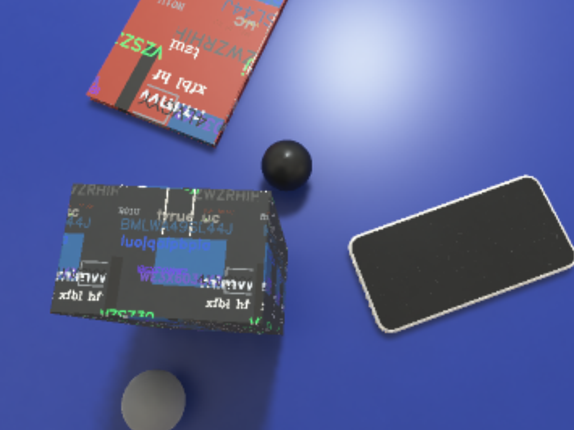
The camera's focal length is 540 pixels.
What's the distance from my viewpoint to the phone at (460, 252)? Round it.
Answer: approx. 41 cm
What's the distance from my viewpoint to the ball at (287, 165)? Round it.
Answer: approx. 40 cm
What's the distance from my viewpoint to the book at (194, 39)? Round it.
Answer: approx. 46 cm
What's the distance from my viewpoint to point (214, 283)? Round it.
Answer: approx. 25 cm
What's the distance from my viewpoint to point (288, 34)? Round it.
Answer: approx. 47 cm
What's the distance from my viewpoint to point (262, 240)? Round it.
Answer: approx. 26 cm
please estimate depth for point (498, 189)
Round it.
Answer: approx. 42 cm
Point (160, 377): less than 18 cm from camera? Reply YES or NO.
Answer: NO
